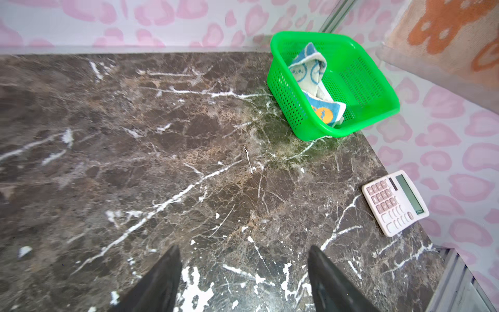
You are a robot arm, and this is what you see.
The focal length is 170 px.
closest to end effector among the green basket at <291, 108> and the blue towel at <311, 73>: The green basket
